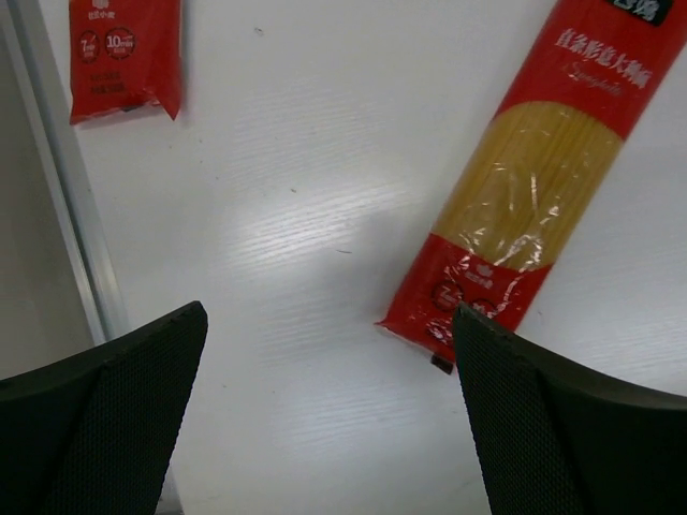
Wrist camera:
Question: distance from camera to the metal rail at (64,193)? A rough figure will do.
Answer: Approx. 316mm.

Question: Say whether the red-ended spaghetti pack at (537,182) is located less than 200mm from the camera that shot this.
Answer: No.

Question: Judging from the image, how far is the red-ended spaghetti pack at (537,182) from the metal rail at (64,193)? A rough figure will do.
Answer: Approx. 338mm.

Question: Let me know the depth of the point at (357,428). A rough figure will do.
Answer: Approx. 312mm.

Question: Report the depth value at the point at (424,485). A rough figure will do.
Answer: Approx. 312mm.

